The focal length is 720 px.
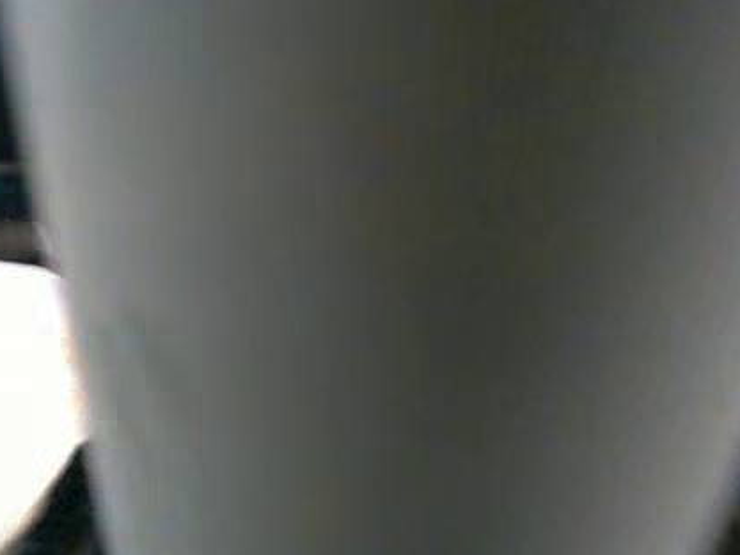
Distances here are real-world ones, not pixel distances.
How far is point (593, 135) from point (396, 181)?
0.085ft

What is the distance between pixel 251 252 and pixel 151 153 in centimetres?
1.5

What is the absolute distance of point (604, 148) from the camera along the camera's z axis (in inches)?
3.33

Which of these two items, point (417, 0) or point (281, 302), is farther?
point (281, 302)

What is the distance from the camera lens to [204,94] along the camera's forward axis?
67 mm

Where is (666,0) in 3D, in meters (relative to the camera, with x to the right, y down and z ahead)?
(0.031, -0.029, 0.078)

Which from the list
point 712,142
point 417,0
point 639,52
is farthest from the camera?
point 712,142

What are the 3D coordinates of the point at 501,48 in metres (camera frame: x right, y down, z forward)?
(0.011, -0.019, 0.063)

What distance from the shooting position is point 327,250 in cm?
8.1

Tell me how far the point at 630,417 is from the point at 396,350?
0.026m

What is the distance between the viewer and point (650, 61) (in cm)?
8.1

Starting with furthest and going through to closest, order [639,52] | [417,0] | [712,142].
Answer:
[712,142], [639,52], [417,0]

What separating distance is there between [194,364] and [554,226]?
42 mm

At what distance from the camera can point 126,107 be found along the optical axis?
0.080m

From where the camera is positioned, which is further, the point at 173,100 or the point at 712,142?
the point at 712,142

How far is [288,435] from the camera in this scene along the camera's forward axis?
8.4 centimetres

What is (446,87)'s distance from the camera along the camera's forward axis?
0.062 metres

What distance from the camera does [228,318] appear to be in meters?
0.081

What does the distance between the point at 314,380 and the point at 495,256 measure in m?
0.028

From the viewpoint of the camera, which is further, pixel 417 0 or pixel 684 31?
pixel 684 31

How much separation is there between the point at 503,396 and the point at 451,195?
0.84 inches

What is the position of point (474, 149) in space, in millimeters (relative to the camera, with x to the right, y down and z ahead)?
(10, -12, 68)

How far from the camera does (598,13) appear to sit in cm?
7.0
